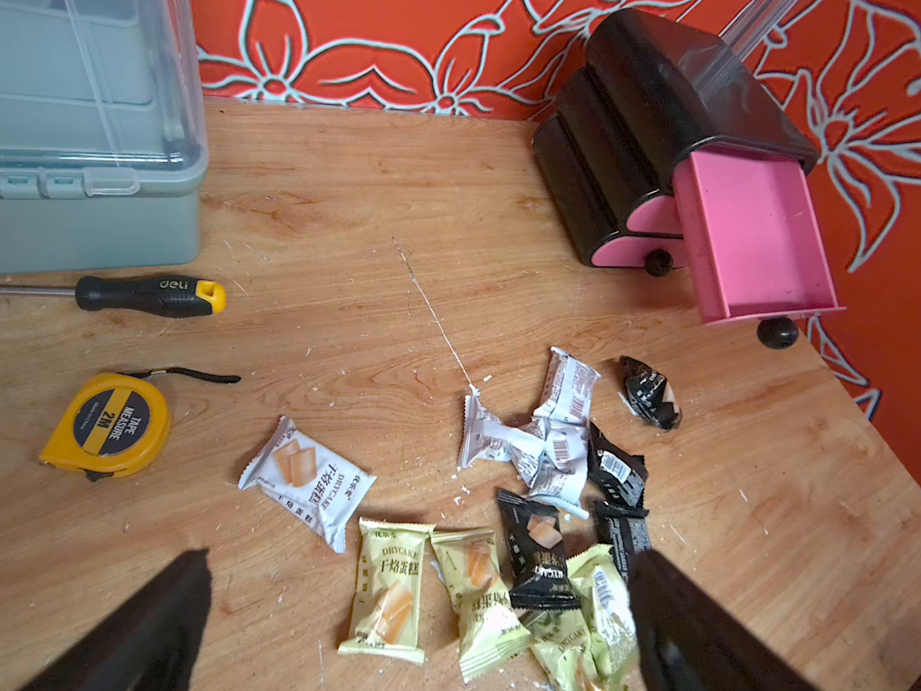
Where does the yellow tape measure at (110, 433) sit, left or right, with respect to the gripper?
Left
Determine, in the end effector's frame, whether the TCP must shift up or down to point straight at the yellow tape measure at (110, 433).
Down
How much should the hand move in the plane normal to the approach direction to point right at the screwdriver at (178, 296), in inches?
Left: 7.0 in, down: 1.5 in
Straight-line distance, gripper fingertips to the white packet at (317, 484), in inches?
8.5 in
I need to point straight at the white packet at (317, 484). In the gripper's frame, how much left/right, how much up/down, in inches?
Left: 2.6 in, down: 5.3 in
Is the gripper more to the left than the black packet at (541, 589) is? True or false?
True
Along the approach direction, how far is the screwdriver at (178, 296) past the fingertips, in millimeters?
234 mm
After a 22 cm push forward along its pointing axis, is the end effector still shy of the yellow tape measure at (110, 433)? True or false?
False
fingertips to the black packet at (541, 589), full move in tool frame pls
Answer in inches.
Right: 3.5 in, down: 7.9 in, forward: 5.0 in
